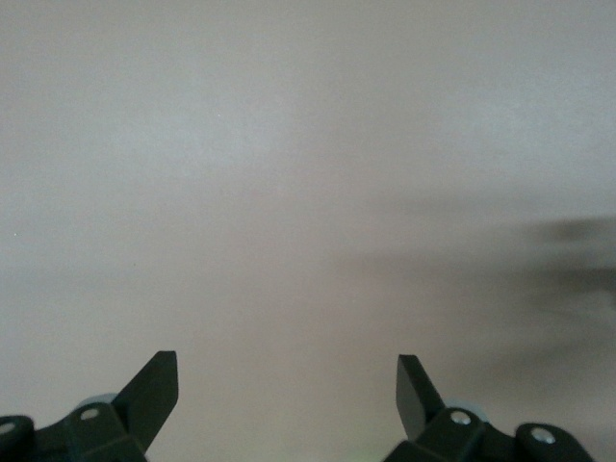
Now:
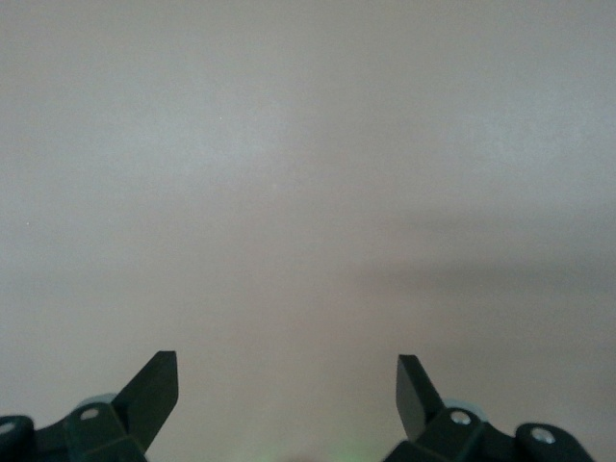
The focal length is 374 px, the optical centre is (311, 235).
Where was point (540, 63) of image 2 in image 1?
[568, 46]
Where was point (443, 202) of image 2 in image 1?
[461, 201]
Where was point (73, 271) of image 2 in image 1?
[67, 283]
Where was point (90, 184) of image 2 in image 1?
[81, 190]
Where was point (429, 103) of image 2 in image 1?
[446, 94]
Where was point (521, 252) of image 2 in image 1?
[546, 253]
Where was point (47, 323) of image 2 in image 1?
[41, 339]
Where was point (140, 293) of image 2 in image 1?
[138, 304]
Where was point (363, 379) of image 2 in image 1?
[378, 390]
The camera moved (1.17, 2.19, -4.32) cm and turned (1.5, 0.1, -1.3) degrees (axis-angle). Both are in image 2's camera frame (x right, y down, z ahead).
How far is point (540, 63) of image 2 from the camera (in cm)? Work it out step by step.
Match in image 1: (568, 46)
Lens distortion: small
With the camera's turn undone = (568, 46) rotated by (-1.5, -0.1, 1.3) degrees = (568, 64)
Shift in x = 568 - 540 = 28 px
Pixels from centre = 568 - 311 = 257 px
Depth = (focal length * move right - pixels from centre * move ahead) / shift = (374 * 1.17 - 257 * (-4.32)) / 28 = (437.58 - (-1110.24)) / 28 = 1547.82 / 28 = 55.3 cm
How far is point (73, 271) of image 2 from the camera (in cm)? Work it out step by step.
Match in image 1: (67, 283)
Lens distortion: small
With the camera's turn undone = (67, 283) rotated by (-1.5, -0.1, 1.3) degrees = (64, 287)
Shift in y = 287 - 271 = 16 px
Pixels from centre = 287 - 235 = 52 px
Depth = (focal length * move down - pixels from centre * move ahead) / shift = (374 * 2.19 - 52 * (-4.32)) / 16 = (819.06 - (-224.64)) / 16 = 1043.7 / 16 = 65.2 cm
